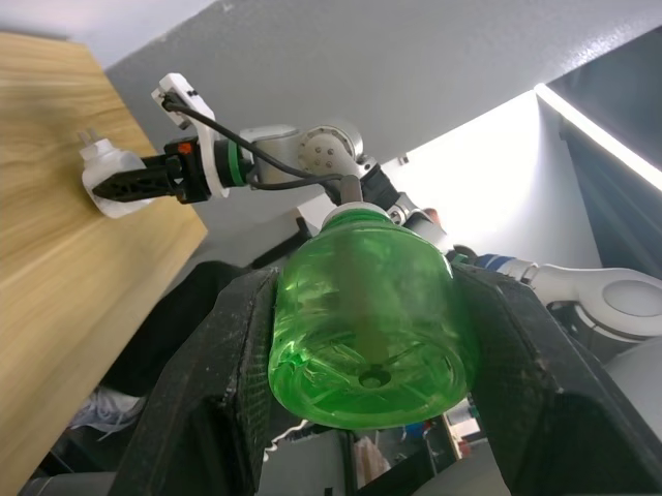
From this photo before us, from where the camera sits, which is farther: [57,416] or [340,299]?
[57,416]

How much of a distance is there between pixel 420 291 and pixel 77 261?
0.394m

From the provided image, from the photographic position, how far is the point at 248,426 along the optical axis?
0.065 m

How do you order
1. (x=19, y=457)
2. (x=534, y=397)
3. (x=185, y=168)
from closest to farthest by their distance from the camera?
(x=534, y=397) → (x=19, y=457) → (x=185, y=168)

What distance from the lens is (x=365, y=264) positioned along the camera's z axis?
3.33 inches

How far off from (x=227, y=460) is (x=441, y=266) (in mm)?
56

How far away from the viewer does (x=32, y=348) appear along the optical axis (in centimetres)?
31.0

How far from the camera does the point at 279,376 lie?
84 mm

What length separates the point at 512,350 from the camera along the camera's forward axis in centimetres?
6.7

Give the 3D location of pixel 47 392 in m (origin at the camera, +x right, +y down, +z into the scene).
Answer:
(-0.213, 0.111, 0.307)

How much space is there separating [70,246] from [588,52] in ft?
3.297

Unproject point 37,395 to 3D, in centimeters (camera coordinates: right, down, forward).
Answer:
(-21.4, 11.1, 30.0)

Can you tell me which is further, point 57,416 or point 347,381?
point 57,416

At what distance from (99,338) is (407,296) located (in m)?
0.372

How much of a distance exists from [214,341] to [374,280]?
3.3cm

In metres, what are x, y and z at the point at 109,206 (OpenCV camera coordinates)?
(-0.220, -0.041, 0.411)

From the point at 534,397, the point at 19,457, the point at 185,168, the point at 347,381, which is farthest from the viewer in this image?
the point at 185,168

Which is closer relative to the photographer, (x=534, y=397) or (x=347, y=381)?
(x=534, y=397)

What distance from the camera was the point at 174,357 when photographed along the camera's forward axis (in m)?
0.068

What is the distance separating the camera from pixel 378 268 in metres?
0.084

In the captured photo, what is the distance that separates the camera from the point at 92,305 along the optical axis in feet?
1.238

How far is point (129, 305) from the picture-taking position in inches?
16.63
